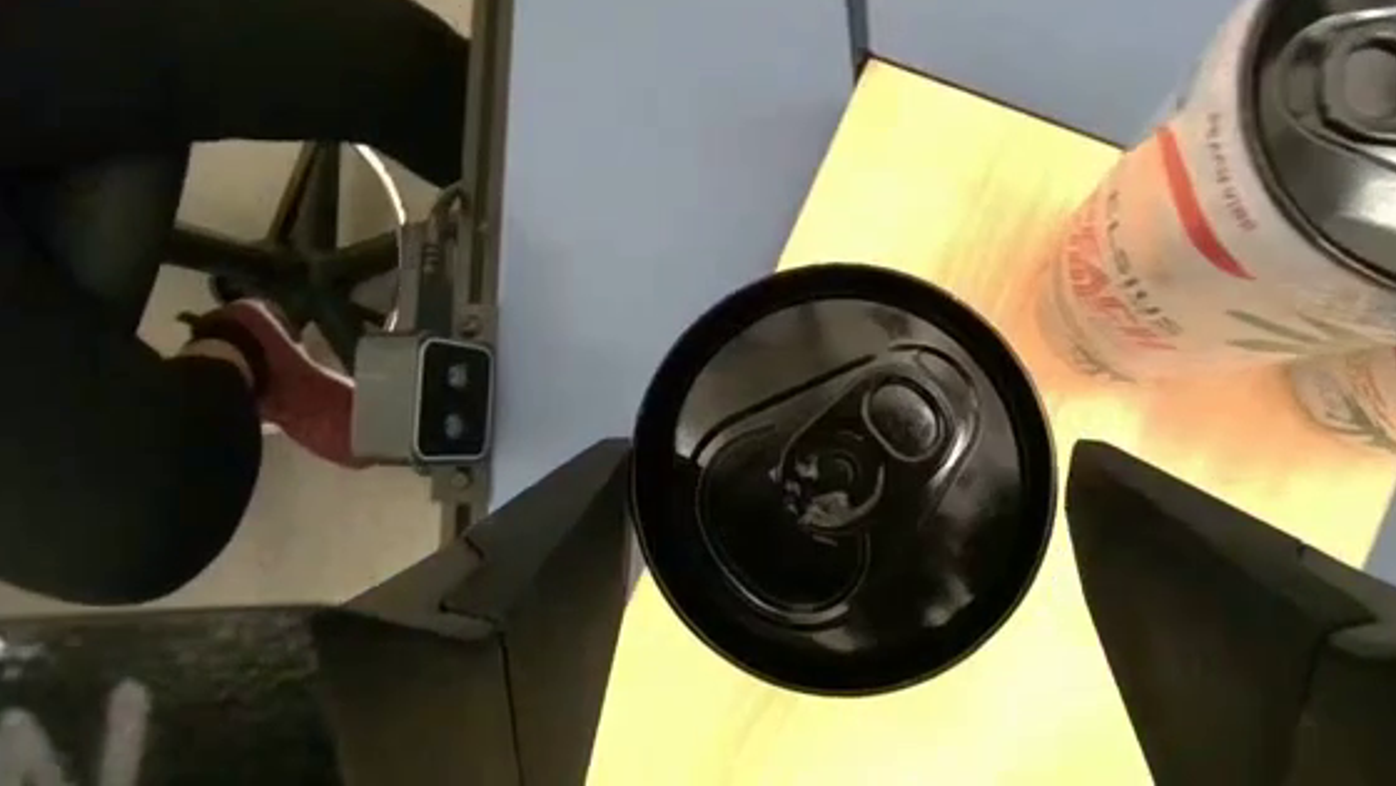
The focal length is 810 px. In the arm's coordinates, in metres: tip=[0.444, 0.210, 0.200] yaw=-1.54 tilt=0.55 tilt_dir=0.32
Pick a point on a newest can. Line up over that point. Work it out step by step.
Newest can: at (838, 475)
Going straight down, the gripper lands at: (866, 476)
Gap right in the picture ≈ -0.003 m
Gap up in the picture ≈ 0.000 m
Picture right, in the arm's axes = (cos(yaw), sin(yaw)) = (cos(-1.54), sin(-1.54)) = (0.031, -1.000)
Picture up, in the arm's axes = (-sin(yaw), cos(yaw)) = (1.000, 0.031)
Move = gap right × picture right + gap up × picture up = -0.003 × (0.031, -1.000) + 0.000 × (1.000, 0.031) = (0.000, 0.003) m
New position = tip + move = (0.444, 0.210) + (0.000, 0.003) = (0.444, 0.213) m
Distance to move = √(0.000² + 0.003²) = 0.003 m
Already lined up (within 0.02 m)? 0.003 < 0.02, so yes
